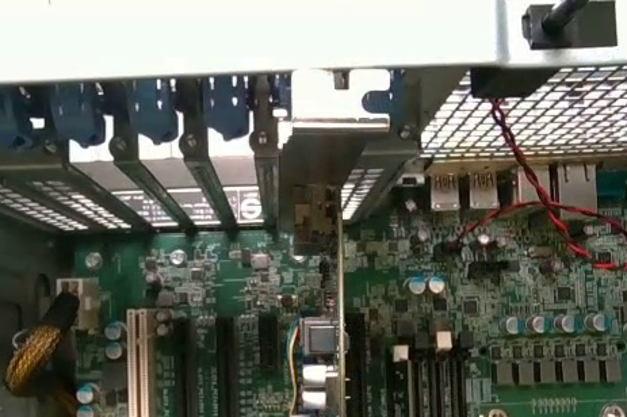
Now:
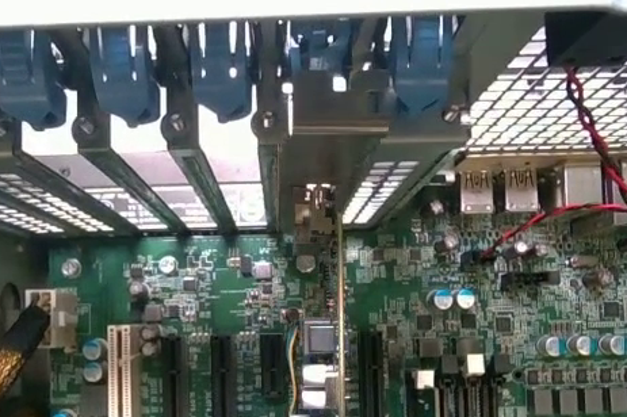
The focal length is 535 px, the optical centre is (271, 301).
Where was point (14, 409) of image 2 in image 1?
[47, 381]
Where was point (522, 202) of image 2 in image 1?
[484, 200]
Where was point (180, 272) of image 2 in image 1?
[189, 264]
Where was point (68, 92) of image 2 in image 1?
[106, 117]
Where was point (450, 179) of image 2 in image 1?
[420, 181]
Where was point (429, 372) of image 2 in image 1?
[404, 347]
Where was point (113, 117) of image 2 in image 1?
[141, 136]
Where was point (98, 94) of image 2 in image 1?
[131, 120]
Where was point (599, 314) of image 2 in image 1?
[553, 298]
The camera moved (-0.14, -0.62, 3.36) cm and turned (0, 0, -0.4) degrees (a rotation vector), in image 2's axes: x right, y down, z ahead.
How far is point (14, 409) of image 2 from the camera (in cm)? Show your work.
In image 1: (47, 381)
Lens distortion: small
Corrected for the turn = (47, 381) rotated by (0, 0, 0.4) degrees = (46, 379)
Parallax in x = 46 - 14 = 32 px
Pixels from centre = 46 - 271 = -225 px
Depth = (focal length * move right - pixels from centre * move ahead) / parallax = (535 * (-0.14) - (-225) * 3.36) / 32 = (-74.9 - (-756)) / 32 = 681.1 / 32 = 21.3 cm
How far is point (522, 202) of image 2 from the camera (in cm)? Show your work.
In image 1: (484, 200)
Lens distortion: small
Corrected for the turn = (484, 200) rotated by (0, 0, 0.4) degrees = (485, 201)
Parallax in x = 485 - 522 = -37 px
Pixels from centre = 485 - 271 = 214 px
Depth = (focal length * move right - pixels from centre * move ahead) / parallax = (535 * (-0.14) - 214 * 3.36) / (-37) = (-74.9 - 719.04) / (-37) = -793.94 / (-37) = 21.5 cm
